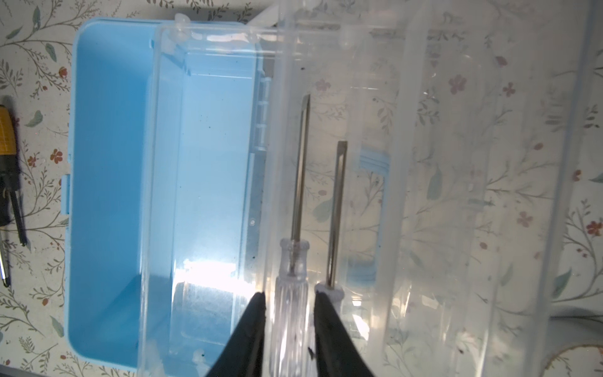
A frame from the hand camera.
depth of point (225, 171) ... 23.1 cm
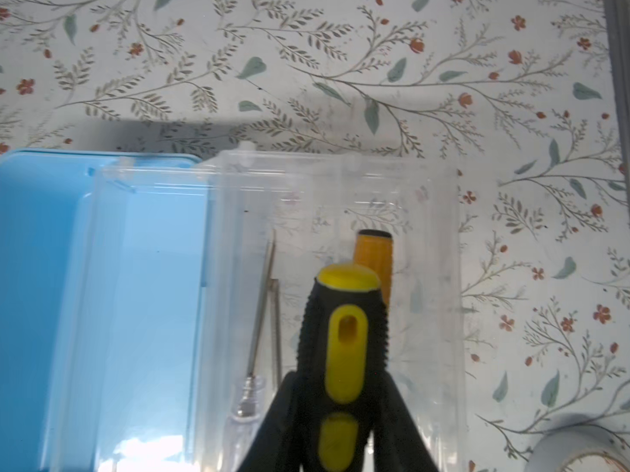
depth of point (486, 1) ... 29.2 cm
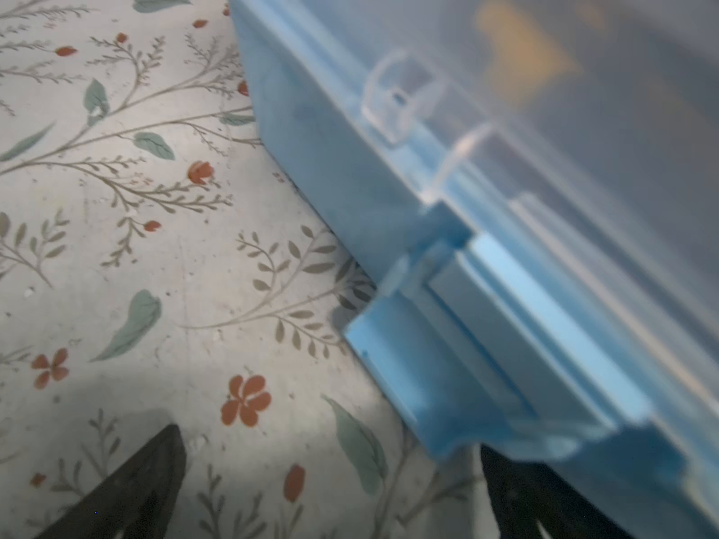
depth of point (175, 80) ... 14.7 cm
